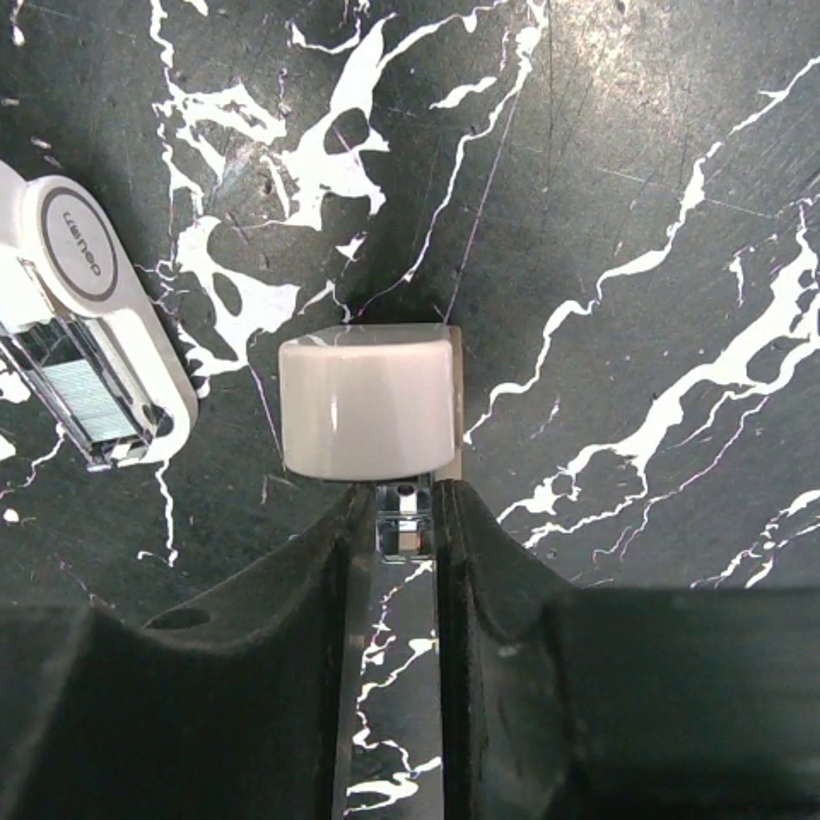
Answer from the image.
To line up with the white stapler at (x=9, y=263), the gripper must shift left.
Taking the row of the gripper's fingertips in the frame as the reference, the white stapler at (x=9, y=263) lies above it.
